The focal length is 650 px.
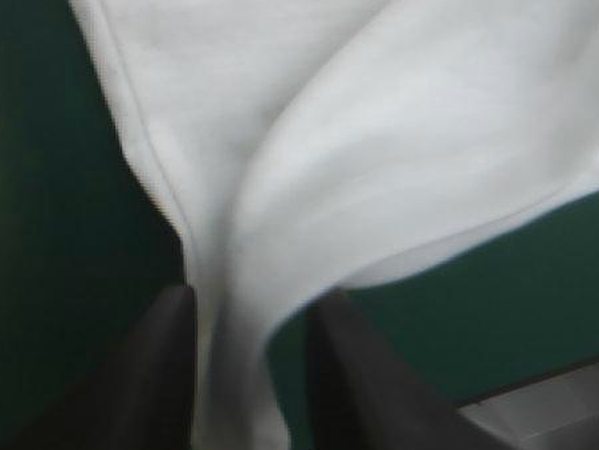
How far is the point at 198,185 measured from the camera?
0.458 ft

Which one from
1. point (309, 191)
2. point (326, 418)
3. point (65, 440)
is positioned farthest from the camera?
point (309, 191)

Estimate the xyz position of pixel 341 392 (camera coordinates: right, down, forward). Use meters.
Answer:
(0.005, 0.022, 0.092)

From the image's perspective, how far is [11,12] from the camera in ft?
0.429

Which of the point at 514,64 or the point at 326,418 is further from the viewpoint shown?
the point at 514,64

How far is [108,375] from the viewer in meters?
0.086

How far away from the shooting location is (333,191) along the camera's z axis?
146mm

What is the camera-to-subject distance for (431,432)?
0.252ft

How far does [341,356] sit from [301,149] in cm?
5.8

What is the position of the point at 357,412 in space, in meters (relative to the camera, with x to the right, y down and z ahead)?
(0.007, 0.022, 0.081)

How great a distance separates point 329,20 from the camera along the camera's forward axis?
0.468 feet

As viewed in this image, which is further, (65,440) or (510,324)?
(510,324)

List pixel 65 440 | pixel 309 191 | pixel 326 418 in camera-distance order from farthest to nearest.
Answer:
pixel 309 191 → pixel 326 418 → pixel 65 440

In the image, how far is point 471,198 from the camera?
6.16 inches

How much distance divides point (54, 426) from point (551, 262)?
5.54 inches

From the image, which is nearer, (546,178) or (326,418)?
(326,418)

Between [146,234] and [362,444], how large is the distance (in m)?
0.089

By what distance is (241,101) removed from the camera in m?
0.140

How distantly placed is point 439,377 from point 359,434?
10.9 centimetres

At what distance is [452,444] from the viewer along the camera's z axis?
75 mm

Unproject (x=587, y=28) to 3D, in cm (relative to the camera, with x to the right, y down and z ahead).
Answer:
(6.7, -4.6, 15.6)

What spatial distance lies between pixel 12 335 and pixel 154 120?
6.3cm

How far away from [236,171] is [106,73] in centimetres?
3.5
